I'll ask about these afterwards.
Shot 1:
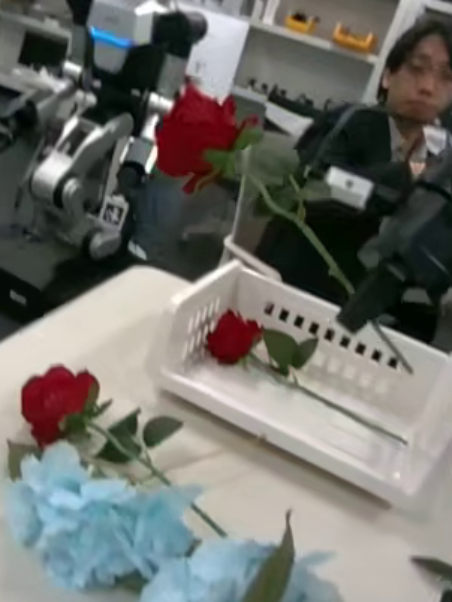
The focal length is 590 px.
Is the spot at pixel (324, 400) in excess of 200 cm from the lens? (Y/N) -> N.
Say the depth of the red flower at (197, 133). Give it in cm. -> 51.7
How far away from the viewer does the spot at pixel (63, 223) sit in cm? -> 227.1
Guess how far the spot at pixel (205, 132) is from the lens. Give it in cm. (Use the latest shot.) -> 51.6
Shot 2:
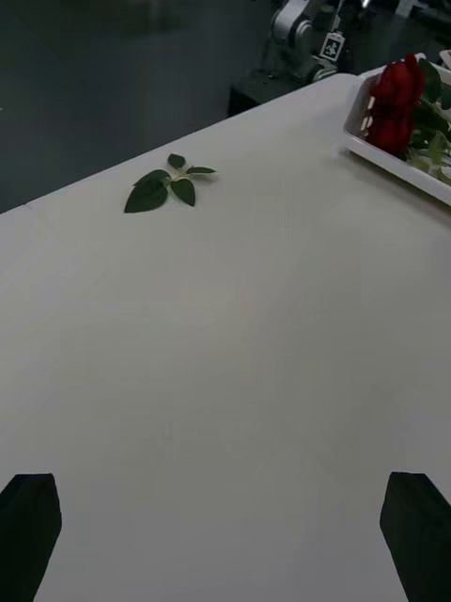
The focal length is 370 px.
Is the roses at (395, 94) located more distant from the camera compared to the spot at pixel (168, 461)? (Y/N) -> Y.
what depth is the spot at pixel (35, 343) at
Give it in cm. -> 36.5
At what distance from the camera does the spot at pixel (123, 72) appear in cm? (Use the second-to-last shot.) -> 206.8
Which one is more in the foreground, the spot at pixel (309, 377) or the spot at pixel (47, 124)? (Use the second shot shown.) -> spot at pixel (309, 377)
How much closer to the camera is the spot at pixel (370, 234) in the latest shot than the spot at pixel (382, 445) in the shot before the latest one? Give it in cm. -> 24.2
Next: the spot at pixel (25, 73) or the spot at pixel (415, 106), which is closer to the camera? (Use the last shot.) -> spot at pixel (415, 106)
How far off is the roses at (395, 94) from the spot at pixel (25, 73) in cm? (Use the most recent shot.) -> 263.5
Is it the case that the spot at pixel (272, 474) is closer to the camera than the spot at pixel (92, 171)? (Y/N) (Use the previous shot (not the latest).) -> Y.
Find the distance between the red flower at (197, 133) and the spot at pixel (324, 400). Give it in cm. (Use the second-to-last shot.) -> 45.9
